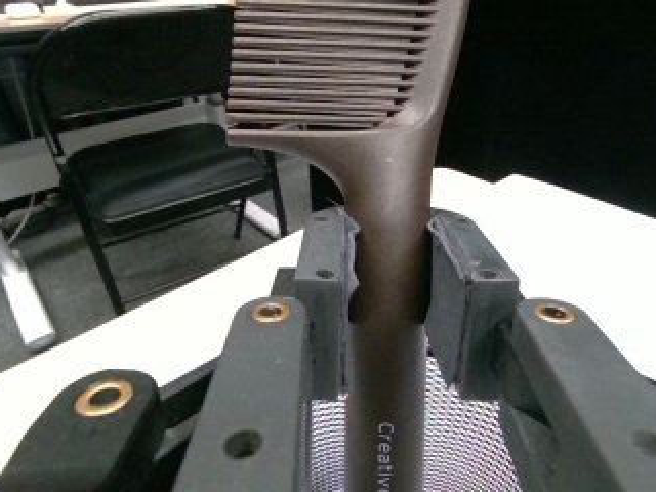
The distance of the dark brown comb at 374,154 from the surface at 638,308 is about 12 inches.
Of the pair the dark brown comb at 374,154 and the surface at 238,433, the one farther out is the dark brown comb at 374,154.
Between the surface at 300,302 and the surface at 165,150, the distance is 44 inches.
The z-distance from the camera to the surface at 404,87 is 4 inches.
